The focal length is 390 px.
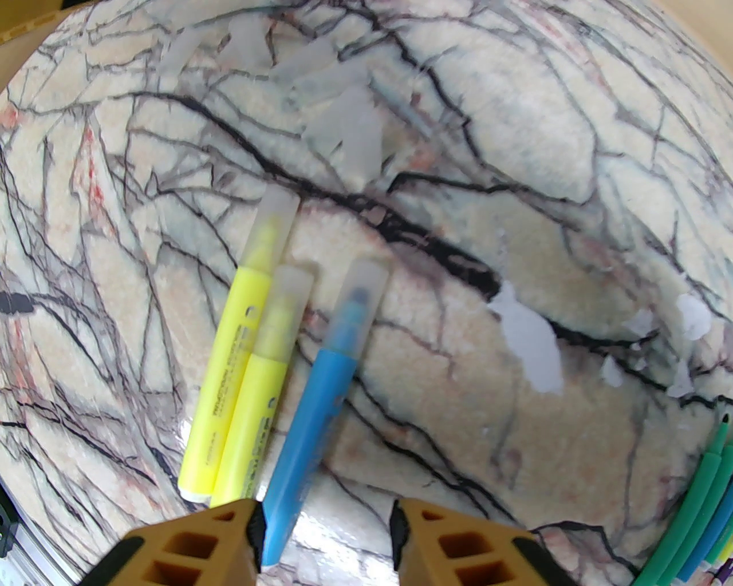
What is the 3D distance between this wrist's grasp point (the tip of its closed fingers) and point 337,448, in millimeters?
53

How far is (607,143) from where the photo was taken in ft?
0.49

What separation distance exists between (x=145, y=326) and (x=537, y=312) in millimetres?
170

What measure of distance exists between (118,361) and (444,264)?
15.2 cm

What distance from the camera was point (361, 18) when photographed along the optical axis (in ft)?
0.59

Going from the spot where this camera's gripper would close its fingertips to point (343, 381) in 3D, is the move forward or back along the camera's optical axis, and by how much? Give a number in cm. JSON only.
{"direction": "forward", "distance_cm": 4.6}

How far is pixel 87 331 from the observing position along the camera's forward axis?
0.537 feet

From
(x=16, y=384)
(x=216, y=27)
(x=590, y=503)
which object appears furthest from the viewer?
(x=216, y=27)

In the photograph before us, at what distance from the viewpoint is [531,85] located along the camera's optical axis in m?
0.16

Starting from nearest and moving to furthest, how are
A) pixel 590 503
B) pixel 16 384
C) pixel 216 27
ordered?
1. pixel 590 503
2. pixel 16 384
3. pixel 216 27

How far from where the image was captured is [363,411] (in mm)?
143

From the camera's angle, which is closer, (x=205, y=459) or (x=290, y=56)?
(x=205, y=459)

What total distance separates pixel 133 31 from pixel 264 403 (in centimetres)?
28.4

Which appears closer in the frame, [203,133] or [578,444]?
[578,444]

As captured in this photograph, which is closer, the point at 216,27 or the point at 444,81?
the point at 444,81

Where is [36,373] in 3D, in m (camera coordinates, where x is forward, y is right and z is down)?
(0.164, -0.165, 0.043)

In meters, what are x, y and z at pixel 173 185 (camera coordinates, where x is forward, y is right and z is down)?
(0.172, -0.077, -0.054)

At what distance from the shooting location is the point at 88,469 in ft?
0.49

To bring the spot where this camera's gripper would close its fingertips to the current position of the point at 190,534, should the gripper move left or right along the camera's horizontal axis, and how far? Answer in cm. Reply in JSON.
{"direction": "left", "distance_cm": 3.1}

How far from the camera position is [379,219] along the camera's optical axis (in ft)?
0.51

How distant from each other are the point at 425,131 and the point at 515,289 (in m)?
0.08

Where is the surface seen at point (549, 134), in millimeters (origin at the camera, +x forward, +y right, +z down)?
(155, 110, -81)

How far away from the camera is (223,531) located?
65 millimetres

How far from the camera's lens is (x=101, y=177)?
18.0cm

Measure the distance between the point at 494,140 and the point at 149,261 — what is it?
0.562 feet

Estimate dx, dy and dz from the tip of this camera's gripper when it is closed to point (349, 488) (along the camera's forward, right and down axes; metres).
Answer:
(0.048, 0.005, 0.026)

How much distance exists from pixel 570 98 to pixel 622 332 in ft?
0.42
